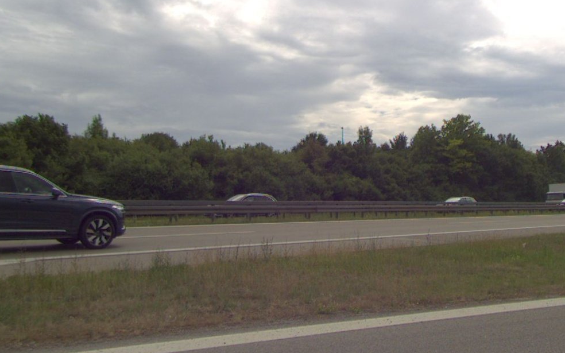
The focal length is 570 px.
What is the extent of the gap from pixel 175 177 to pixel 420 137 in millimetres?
38445

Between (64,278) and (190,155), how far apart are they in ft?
155

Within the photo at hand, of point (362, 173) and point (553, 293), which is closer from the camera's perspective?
point (553, 293)

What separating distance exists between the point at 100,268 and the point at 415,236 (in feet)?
33.1

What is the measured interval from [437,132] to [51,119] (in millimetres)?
48702

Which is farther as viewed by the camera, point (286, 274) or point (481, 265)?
point (481, 265)

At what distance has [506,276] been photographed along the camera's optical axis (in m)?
8.45

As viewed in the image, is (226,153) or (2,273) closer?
(2,273)

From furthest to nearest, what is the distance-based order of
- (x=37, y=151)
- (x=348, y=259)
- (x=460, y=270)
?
(x=37, y=151)
(x=348, y=259)
(x=460, y=270)

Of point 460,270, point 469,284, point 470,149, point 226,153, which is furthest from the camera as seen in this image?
point 470,149

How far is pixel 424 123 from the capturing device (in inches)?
2884

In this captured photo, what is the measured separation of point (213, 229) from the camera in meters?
17.6

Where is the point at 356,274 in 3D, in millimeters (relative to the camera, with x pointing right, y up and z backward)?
(1200, -1534, -9101)

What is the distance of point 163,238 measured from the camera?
14.4 metres

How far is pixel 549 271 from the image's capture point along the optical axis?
9.23 m

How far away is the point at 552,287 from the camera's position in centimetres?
770

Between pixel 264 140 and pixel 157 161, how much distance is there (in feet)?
66.8

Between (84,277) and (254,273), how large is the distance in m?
2.54

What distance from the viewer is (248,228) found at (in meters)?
18.2

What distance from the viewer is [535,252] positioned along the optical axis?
476 inches

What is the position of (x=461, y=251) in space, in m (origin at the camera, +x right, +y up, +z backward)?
(4.05, -1.63, -12.59)

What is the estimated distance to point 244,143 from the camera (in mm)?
58067

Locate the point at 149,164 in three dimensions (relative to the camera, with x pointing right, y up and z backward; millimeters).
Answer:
(-9899, 854, -42903)
